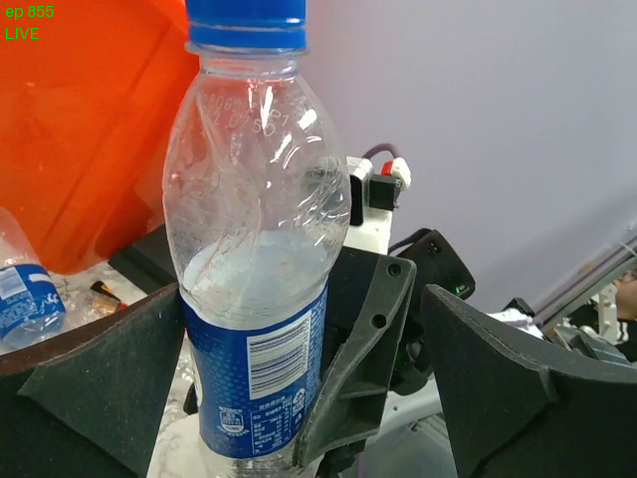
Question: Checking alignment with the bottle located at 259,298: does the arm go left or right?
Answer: left

